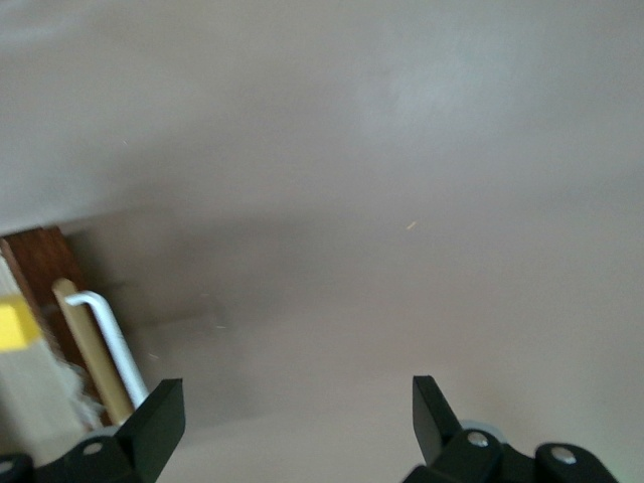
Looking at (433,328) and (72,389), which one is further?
(433,328)

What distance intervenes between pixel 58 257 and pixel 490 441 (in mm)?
471

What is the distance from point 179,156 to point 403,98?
1.013ft

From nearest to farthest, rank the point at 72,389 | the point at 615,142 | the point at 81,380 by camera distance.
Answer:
the point at 81,380, the point at 72,389, the point at 615,142

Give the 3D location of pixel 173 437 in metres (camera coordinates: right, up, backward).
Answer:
(-0.054, -0.070, -0.139)

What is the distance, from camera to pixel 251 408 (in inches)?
24.13

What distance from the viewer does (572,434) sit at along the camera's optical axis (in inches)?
23.45

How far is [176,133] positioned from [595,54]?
545 mm

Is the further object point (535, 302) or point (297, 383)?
point (297, 383)

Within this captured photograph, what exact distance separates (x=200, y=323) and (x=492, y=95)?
1.691 ft

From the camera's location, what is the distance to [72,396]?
0.471m

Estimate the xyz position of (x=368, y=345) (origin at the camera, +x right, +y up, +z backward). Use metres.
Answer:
(0.066, -0.153, -0.579)

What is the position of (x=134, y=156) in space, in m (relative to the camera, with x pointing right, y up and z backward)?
(-0.261, 0.119, -0.532)

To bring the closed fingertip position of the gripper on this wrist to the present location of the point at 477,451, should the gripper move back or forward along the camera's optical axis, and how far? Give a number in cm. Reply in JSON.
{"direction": "back", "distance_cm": 6.5}

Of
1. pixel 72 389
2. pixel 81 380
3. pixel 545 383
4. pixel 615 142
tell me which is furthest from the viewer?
pixel 545 383

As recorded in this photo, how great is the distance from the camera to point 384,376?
589 millimetres

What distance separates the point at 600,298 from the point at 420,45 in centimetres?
42.8

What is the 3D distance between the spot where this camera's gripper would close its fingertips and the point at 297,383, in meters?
0.464

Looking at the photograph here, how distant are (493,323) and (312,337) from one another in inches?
10.43

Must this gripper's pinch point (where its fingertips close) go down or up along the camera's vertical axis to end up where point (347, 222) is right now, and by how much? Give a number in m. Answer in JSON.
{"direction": "up", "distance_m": 0.088}

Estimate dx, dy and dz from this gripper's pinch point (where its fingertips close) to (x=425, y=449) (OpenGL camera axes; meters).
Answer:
(0.045, -0.010, 0.032)

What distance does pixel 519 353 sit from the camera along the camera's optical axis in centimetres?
57.1

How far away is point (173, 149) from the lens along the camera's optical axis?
0.529 metres

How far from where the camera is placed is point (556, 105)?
49.4 cm

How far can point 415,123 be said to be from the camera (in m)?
0.508

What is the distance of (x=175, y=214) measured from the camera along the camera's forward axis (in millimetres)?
549
